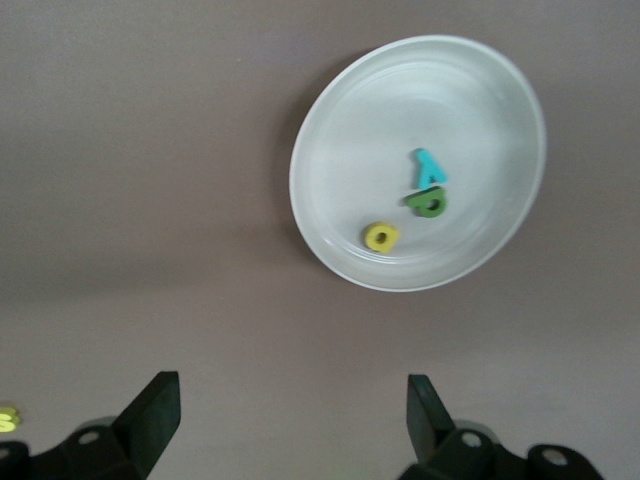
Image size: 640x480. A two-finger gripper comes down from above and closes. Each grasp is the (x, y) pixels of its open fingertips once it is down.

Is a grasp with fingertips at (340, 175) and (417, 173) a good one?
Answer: No

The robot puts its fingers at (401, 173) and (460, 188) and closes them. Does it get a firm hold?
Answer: Yes

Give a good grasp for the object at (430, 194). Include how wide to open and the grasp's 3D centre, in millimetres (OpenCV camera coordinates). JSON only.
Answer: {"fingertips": [[404, 215], [447, 156]], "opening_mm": 59, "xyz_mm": [85, -45, 320]}

